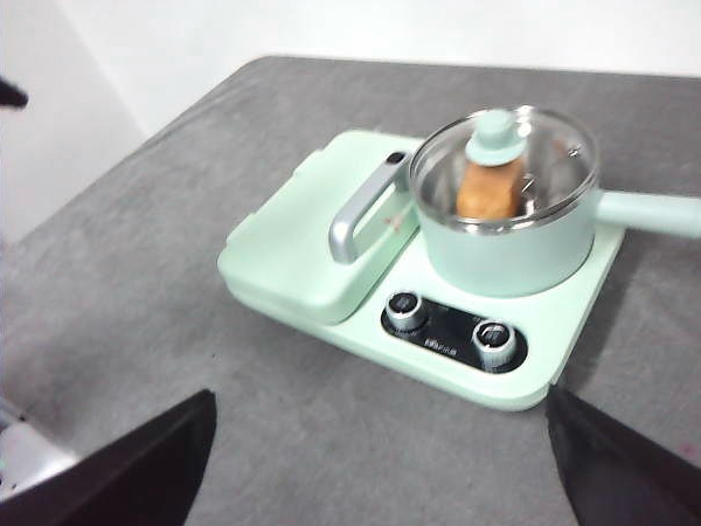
> Compute the displacement from the fingertips to the lid @ column 504, row 163 in the end-effector frame.
(a) 9.9 cm to the right; 0.5 cm up; 32.6 cm forward
(b) 9.9 cm to the left; 0.5 cm up; 32.6 cm forward
a
